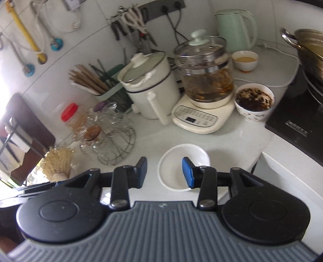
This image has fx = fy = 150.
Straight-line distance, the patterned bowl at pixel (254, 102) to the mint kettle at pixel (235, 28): 14.2 in.
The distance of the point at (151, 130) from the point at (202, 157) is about 8.8 in.
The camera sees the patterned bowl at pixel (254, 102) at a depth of 15.8 in.
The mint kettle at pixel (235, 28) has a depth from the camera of 19.5 in.
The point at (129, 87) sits 17.3 in from the camera.
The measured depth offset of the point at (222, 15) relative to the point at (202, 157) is 5.8 in.
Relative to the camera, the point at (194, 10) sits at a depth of 25.4 in.
